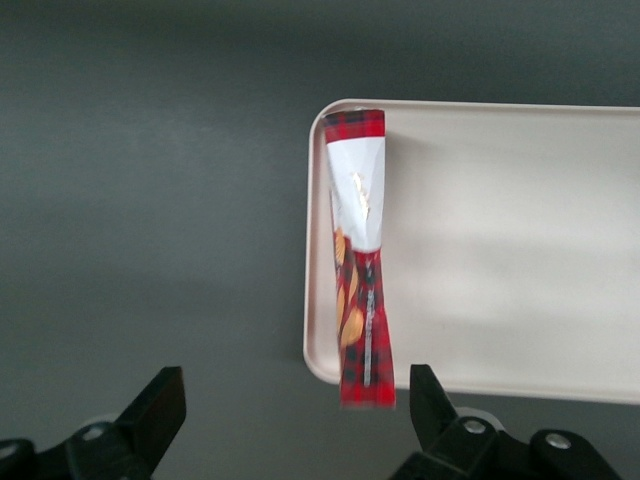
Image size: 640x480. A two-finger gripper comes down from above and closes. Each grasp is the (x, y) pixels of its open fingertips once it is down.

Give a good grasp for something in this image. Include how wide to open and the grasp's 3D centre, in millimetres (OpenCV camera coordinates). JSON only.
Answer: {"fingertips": [[324, 261], [394, 258]], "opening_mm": 51, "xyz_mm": [26, 11, 285]}

